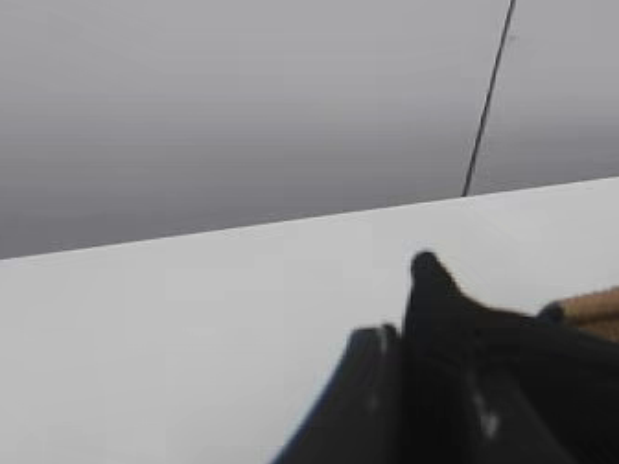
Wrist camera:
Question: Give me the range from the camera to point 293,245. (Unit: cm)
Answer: 52.3

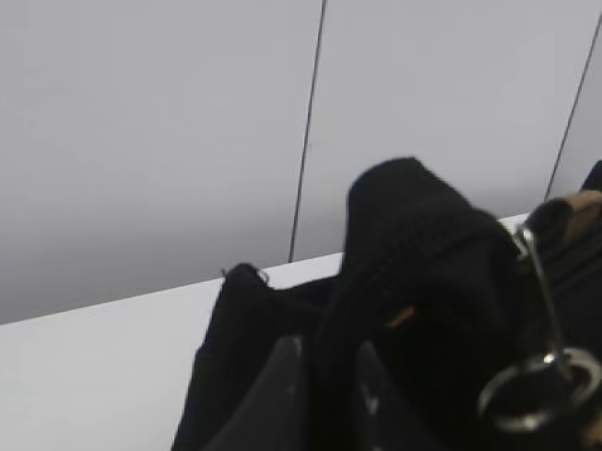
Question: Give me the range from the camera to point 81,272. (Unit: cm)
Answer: 55.4

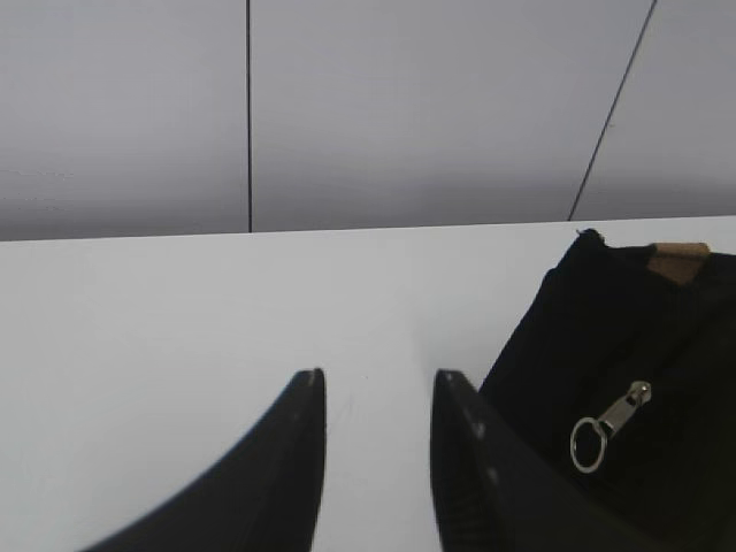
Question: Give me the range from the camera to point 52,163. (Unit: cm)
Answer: 53.1

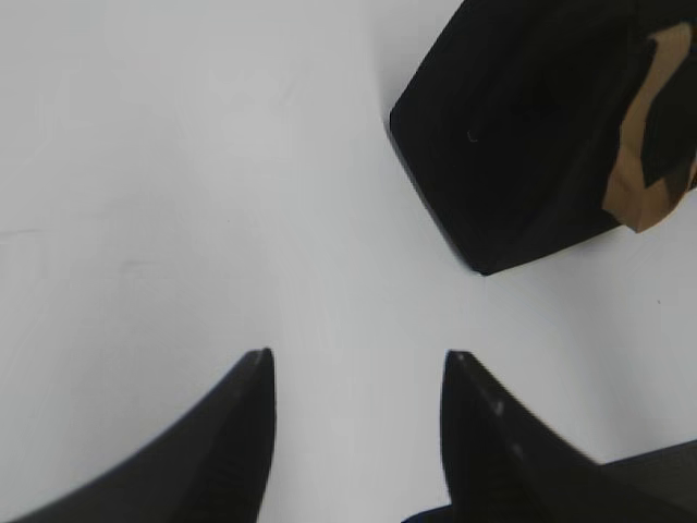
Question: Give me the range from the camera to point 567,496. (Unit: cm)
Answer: 6.8

